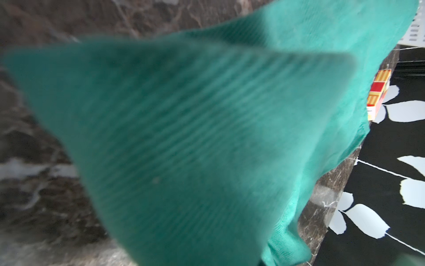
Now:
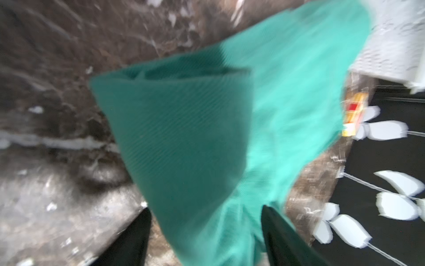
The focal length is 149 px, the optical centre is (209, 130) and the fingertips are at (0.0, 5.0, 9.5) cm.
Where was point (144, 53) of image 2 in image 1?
[97, 12]
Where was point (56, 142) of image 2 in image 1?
out of view
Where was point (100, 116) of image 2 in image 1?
[29, 124]
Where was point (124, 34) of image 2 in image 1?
out of view
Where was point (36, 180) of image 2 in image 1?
out of view
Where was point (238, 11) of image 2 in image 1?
out of view
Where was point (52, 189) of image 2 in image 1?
out of view
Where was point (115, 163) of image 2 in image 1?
[72, 192]
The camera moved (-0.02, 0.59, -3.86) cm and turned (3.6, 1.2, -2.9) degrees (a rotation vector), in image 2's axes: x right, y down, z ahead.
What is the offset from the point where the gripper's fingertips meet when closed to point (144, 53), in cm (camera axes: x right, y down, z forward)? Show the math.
Same point in image 1: (97, 12)
Lens distortion: small
Corrected for the turn = (97, 12) rotated by (-3.6, -1.2, 2.9) degrees = (103, 20)
Parallax in x = 103 - 144 = -41 px
Pixels from centre = 103 - 209 = -106 px
Depth = (focal length * move right - pixels from centre * move ahead) / parallax = (149 * (-0.02) - (-106) * (-3.86)) / (-41) = (-2.98 - 409.16) / (-41) = -412.14 / (-41) = 10.1 cm
Right of the camera: about -4.4 cm
Down from the camera: about -4.8 cm
Offset = (right, down, depth) - fingertips = (-4.4, -4.8, 10.1) - (0.0, 5.0, 9.5) = (-4.4, -9.8, 0.6) cm
Would closing now pinch that exact spot? no
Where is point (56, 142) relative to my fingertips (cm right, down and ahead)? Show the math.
Same point in image 1: out of view, so can't triangulate
Depth: about 8.3 cm
Right of the camera = (x - centre x) * depth / focal length = (56 - 209) * 8.3 / 149 = -8.5 cm
Down from the camera = (y - centre y) * depth / focal length = (142 - 130) * 8.3 / 149 = 0.7 cm
Offset = (right, down, depth) - fingertips = (-8.5, 0.7, 8.3) - (0.0, 5.0, 9.5) = (-8.5, -4.3, -1.2) cm
Would closing now pinch that exact spot? no
